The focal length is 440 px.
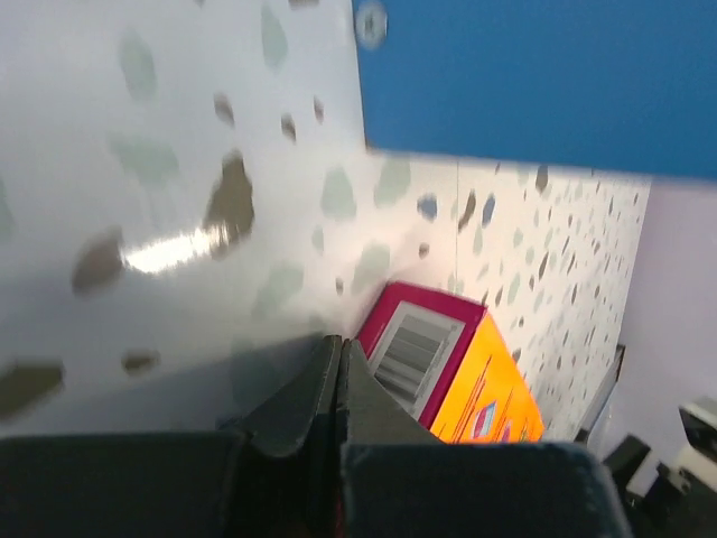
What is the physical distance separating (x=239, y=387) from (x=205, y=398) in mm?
10

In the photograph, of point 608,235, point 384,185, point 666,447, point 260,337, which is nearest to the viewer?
point 260,337

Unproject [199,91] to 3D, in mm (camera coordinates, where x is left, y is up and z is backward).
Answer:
(37, 40, -96)

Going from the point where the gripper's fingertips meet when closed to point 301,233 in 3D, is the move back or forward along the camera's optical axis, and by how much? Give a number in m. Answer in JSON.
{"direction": "back", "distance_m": 0.019}

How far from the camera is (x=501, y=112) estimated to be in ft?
0.36

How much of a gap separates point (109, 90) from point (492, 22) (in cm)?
8.4

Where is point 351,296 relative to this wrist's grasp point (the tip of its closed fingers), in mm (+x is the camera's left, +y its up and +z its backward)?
(-3, 16, -7)

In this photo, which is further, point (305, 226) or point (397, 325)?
point (397, 325)

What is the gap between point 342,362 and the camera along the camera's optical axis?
0.12 meters

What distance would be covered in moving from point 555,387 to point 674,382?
414 millimetres

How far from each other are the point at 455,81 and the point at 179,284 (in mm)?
86

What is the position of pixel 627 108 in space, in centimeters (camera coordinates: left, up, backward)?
(-5.5, 3.4, -9.0)

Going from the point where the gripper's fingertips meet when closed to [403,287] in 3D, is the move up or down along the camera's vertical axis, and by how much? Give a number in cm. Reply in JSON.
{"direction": "up", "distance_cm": 1.9}

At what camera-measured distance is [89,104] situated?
8.1cm

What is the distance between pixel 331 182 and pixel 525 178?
0.15m

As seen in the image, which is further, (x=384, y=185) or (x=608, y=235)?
(x=608, y=235)

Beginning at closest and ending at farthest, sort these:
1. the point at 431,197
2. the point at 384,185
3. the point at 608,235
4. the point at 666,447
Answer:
the point at 384,185
the point at 431,197
the point at 608,235
the point at 666,447

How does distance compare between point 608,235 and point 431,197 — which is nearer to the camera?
point 431,197

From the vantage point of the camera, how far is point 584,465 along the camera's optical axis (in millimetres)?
32

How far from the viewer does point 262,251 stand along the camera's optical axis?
12.1cm

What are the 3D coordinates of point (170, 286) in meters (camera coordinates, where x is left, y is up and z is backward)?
(0.046, -0.003, -0.102)

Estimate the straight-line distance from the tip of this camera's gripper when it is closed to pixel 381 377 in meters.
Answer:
0.02

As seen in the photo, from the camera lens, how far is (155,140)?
92 mm

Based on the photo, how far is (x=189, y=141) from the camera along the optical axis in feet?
0.32

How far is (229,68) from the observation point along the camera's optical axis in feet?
0.33

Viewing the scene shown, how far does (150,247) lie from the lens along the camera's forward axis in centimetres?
9.7

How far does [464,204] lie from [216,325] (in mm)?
128
